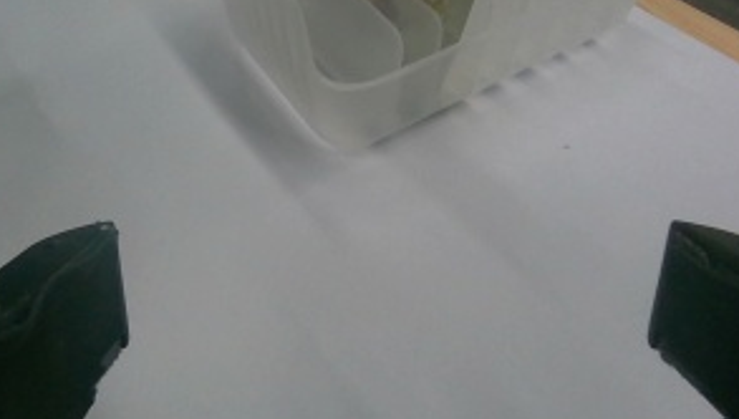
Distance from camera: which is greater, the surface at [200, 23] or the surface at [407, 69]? The surface at [200, 23].
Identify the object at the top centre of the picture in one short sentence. It is a translucent white plastic container.
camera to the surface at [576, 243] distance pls ~0.247 m.
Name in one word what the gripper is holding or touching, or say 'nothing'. Nothing
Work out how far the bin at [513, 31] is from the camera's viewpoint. ~0.266 m.
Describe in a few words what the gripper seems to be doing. Approaching a container with open jaws
